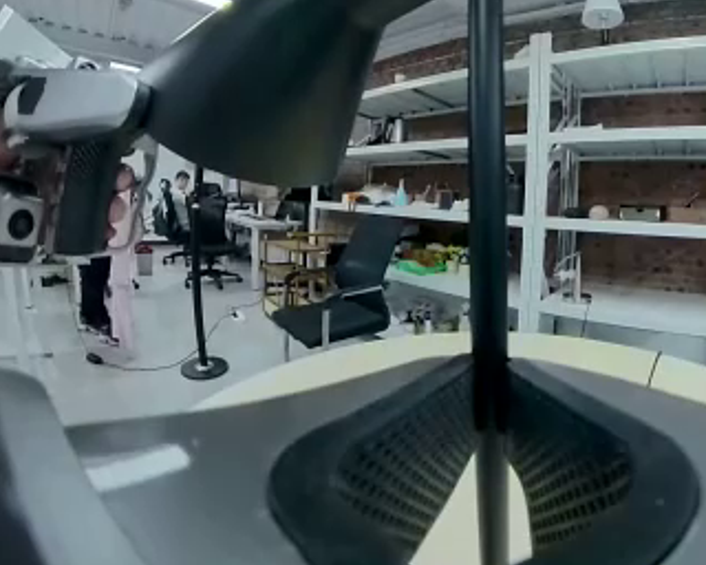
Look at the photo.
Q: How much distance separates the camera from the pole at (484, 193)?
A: 96mm
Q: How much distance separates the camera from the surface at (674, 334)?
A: 1294mm
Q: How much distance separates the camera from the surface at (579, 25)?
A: 1393mm
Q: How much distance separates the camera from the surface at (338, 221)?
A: 3427mm
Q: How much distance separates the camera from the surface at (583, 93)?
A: 1448mm
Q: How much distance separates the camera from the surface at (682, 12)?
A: 839mm
